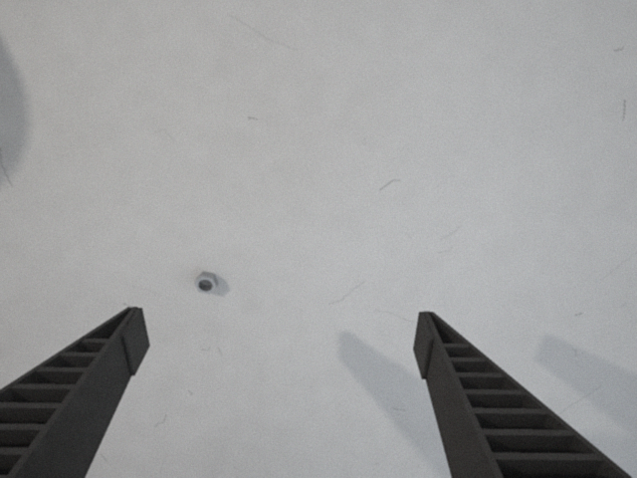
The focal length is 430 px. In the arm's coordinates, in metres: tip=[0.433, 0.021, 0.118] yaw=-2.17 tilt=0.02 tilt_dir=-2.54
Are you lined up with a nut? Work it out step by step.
Nut: at (204, 287)
Where the gripper would land: (288, 238)
Gap right in the image ≈ -0.042 m
Gap up in the image ≈ -0.027 m
Image right, in the arm's axes = (cos(yaw), sin(yaw)) = (cos(-2.17), sin(-2.17)) = (-0.564, -0.826)
Image up, in the arm's axes = (-sin(yaw), cos(yaw)) = (0.826, -0.564)
Move = gap right × image right + gap up × image up = -0.042 × (-0.564, -0.826) + (-0.027) × (0.826, -0.564) = (0.001, 0.050) m
Goal = tip + move = (0.433, 0.021) + (0.001, 0.050) = (0.434, 0.071) m
Length of the move = √(0.001² + 0.050²) = 0.050 m
Lined up (within 0.02 m)? 0.050 ≥ 0.02, so no
